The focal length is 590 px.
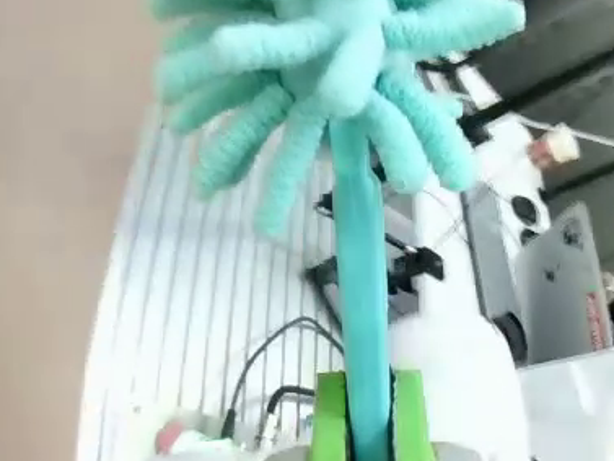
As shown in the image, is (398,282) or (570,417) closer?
(570,417)

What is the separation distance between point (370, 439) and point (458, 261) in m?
0.900

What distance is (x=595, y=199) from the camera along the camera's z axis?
2.765 meters

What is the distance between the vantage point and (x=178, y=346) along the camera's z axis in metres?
0.667

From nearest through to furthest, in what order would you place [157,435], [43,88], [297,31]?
[297,31], [43,88], [157,435]

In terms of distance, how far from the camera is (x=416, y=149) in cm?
11.7

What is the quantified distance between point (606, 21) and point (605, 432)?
10.498 ft

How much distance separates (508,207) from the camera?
4.096 feet

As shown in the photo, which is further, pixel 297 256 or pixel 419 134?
pixel 297 256

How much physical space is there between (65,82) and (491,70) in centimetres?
348.2

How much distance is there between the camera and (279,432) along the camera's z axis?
67.0 centimetres

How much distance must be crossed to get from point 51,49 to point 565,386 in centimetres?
66.7

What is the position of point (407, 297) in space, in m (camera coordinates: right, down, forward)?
(0.160, 0.106, 0.928)

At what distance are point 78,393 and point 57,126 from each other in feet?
0.747

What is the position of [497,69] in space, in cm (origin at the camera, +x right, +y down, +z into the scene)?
(118.9, -104.3, 353.5)

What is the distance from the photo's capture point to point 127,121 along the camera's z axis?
543 mm

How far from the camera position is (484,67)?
3.631 metres

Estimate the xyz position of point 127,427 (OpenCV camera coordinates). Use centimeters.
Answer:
(-19.1, 20.2, 57.6)

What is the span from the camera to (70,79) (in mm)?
508

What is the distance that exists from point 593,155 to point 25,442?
2.987 m

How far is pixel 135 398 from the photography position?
598mm

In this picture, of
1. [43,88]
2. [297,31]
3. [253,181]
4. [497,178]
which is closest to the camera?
[297,31]

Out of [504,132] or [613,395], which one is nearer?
[613,395]
